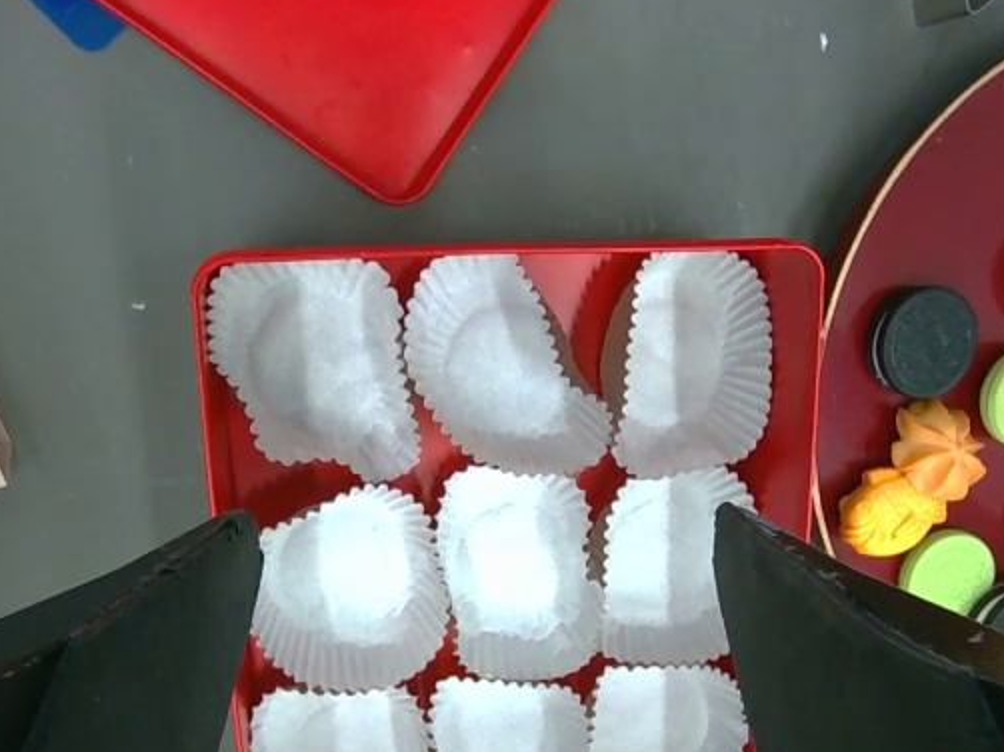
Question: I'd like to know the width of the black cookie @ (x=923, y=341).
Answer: 2 inches.

